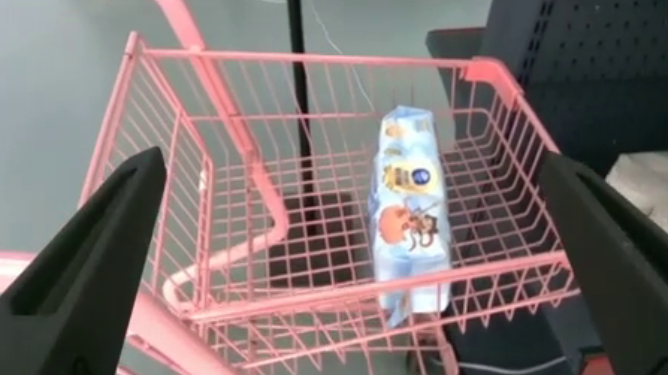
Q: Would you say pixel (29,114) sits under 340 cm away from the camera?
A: Yes.
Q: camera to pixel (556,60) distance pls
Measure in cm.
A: About 61.6 cm.
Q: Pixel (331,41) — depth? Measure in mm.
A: About 1947 mm.
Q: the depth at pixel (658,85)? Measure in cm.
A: About 67.2 cm.
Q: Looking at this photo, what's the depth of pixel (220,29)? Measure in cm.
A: About 200.7 cm.
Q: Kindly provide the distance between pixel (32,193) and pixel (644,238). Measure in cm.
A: About 162.3 cm.
